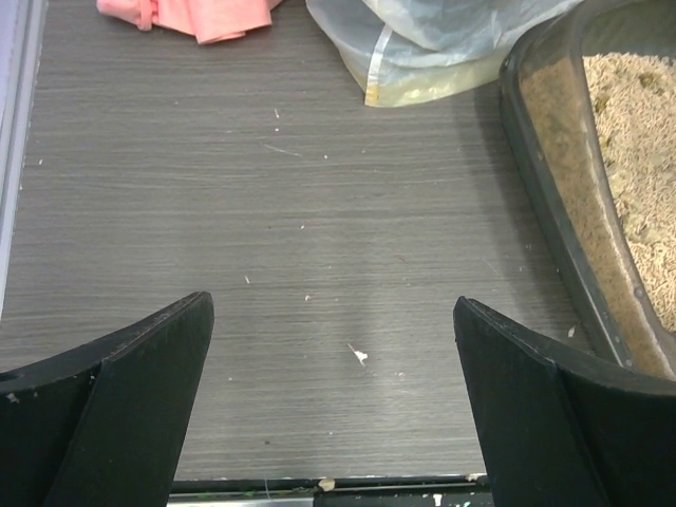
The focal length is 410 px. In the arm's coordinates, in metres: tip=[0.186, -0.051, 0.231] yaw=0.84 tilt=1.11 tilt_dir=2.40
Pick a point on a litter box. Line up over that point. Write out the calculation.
Litter box: pixel (545, 105)
Going straight down, the gripper lands at: (330, 329)
Offset right in the image ≈ 0.168 m
Offset up in the image ≈ 0.171 m
Image right, in the arm's axes = (cos(yaw), sin(yaw)) = (cos(0.84), sin(0.84)) = (0.667, 0.745)
Image up, in the arm's axes = (-sin(yaw), cos(yaw)) = (-0.745, 0.667)
Move = offset right * image right + offset up * image up = 0.168 * (0.667, 0.745) + 0.171 * (-0.745, 0.667) = (-0.015, 0.239) m
Target = tip + move = (0.186, -0.051) + (-0.015, 0.239) = (0.171, 0.188) m
Length of the move = sqrt((-0.015)^2 + 0.239^2) = 0.239 m
Lined up already (within 0.02 m)? 0.239 >= 0.02, so no
